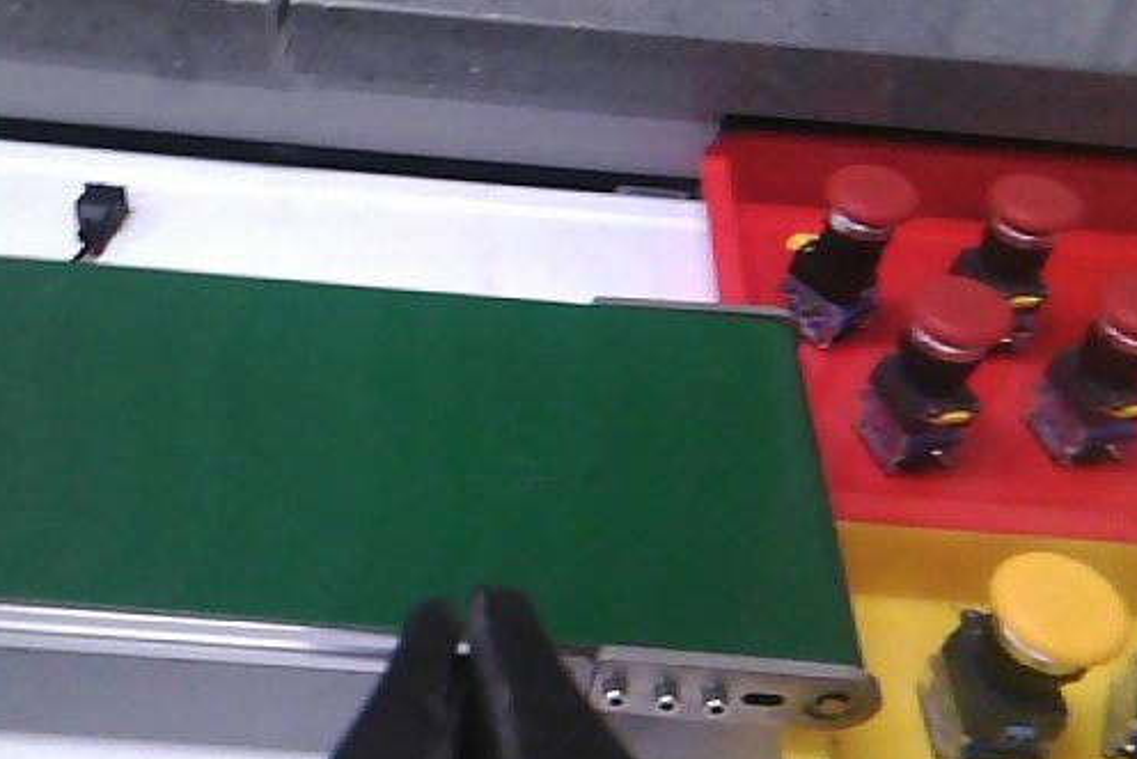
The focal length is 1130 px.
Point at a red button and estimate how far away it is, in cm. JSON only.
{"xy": [874, 196], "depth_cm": 46.7}
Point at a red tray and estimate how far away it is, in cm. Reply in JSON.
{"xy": [764, 173], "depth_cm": 57.9}
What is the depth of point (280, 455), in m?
0.365
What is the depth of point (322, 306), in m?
0.417
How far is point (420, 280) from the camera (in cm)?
54.1
